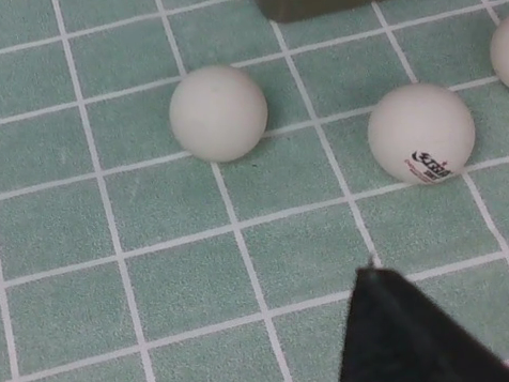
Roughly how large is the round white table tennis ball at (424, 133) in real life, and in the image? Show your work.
Physical span ≈ 3.9 cm
Endpoints: (368, 133), (474, 133)
Span in the image = 474 − 368 = 106 px
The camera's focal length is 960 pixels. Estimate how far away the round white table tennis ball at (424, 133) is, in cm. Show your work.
Depth = focal length × physical span / span in the image = 960 × 3.9 / 106 = 35.3 cm
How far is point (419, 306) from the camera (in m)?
0.104
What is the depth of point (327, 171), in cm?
40.0
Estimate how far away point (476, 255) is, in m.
0.374
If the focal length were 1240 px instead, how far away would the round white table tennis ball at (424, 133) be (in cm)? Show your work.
Depth = focal length × physical span / span in the image = 1240 × 3.9 / 106 = 45.6 cm
